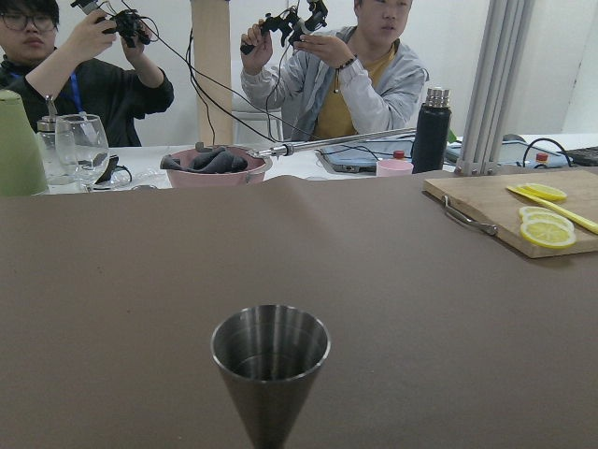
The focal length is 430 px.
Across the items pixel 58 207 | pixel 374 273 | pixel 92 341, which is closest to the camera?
pixel 92 341

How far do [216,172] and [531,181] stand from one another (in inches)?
21.27

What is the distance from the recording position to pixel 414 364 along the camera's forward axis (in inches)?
13.00

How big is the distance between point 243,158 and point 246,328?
71.4 centimetres

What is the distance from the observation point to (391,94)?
1.422 m

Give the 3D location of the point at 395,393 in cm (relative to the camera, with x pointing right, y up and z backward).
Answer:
(6.7, -11.6, -30.3)

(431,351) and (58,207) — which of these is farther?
(58,207)

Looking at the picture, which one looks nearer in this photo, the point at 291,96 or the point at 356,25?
the point at 356,25

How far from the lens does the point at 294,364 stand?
19.1 centimetres

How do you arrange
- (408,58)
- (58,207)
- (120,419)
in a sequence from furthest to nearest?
1. (408,58)
2. (58,207)
3. (120,419)

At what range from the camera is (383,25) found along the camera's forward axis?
1.393m

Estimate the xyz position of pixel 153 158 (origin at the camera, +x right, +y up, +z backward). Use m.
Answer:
(-0.394, 0.185, -1.174)

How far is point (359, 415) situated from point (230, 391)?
14.5cm

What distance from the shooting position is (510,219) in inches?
21.76

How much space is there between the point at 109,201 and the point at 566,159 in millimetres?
1168

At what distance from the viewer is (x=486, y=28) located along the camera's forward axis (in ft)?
2.237

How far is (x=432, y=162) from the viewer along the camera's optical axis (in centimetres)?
96.3

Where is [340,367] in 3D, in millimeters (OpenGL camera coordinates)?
(31, -105, -325)

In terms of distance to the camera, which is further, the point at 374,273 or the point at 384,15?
the point at 384,15

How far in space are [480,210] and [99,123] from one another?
22.89 inches

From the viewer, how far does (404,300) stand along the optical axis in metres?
0.409

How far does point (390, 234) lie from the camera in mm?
542

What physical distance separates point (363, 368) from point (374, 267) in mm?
154
